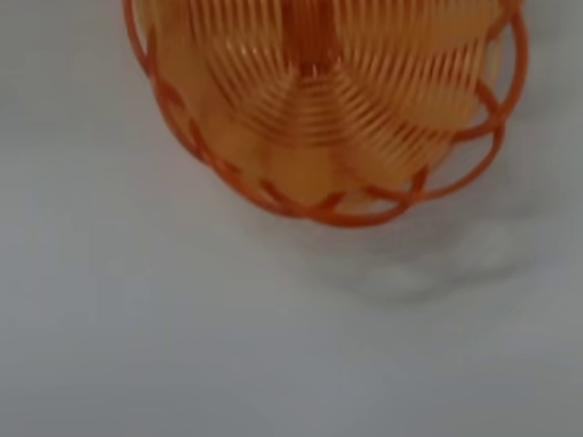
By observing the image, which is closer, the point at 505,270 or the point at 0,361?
the point at 0,361

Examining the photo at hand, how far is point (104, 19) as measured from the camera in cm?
30.8

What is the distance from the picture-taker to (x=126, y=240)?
0.299 meters

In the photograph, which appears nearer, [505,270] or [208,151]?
[208,151]

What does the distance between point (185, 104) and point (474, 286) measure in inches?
4.39

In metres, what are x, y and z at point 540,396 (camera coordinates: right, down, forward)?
(0.080, 0.057, 0.318)

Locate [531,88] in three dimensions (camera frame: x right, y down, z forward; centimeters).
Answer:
(8.1, -4.4, 33.0)

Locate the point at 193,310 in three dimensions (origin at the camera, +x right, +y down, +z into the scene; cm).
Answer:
(-3.1, 2.9, 30.0)

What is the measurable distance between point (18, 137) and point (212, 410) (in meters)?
0.104

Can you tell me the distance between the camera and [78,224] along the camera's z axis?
29.7cm

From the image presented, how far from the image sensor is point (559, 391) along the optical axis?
319 millimetres

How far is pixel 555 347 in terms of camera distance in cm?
32.1

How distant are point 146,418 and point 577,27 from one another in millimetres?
195

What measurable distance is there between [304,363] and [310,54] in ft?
0.322

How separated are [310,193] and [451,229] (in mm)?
56

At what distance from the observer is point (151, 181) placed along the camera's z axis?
0.304 m

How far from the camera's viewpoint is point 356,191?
0.295 m

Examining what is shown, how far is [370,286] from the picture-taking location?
1.024ft

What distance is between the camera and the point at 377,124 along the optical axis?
0.306 meters

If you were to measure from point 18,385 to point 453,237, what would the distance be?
0.477ft
